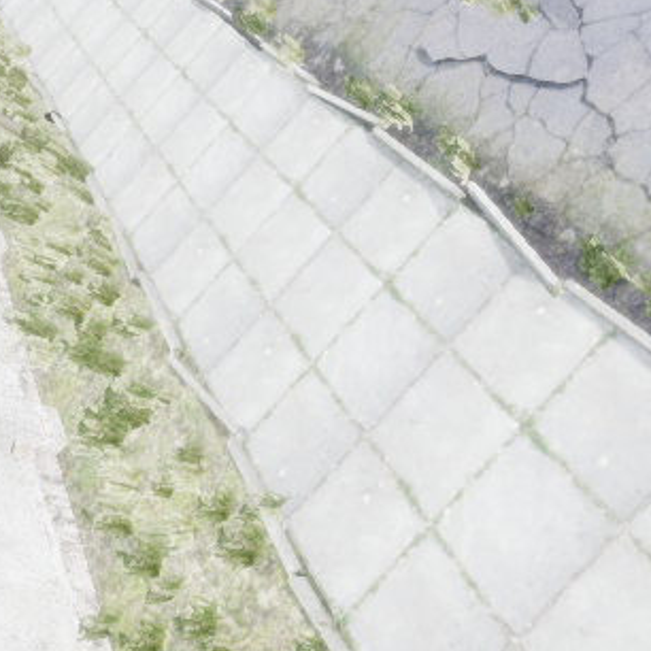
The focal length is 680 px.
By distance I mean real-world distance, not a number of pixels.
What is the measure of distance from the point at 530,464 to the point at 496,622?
3.43ft

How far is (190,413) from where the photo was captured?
23.5 feet

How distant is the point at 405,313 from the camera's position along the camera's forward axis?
232 inches

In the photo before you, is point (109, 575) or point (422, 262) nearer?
point (422, 262)

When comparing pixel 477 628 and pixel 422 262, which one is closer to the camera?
pixel 477 628

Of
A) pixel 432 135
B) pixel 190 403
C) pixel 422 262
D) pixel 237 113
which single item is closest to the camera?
pixel 422 262

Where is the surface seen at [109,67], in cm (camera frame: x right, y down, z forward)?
(-343, -430, 1207)

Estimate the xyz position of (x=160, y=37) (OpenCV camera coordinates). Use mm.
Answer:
(-2491, -4595, 11421)

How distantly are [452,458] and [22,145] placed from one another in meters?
9.58

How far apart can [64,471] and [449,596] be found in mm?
5013

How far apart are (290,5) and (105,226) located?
383 cm

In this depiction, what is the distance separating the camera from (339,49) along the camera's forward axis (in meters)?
8.19

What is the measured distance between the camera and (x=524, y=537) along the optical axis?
4438 millimetres

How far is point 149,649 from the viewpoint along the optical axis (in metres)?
6.04

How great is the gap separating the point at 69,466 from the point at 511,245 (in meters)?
5.46

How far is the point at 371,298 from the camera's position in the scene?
6.22m

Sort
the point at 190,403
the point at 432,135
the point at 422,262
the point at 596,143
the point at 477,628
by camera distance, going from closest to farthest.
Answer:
the point at 477,628 → the point at 596,143 → the point at 422,262 → the point at 432,135 → the point at 190,403

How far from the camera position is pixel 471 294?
18.1 ft

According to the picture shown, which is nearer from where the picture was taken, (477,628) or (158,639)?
(477,628)

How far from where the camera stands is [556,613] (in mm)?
4113

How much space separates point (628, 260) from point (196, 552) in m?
4.44

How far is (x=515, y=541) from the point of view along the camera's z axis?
4.46 meters

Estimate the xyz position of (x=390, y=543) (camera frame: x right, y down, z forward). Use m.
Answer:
(0.52, 1.62, 5.09)
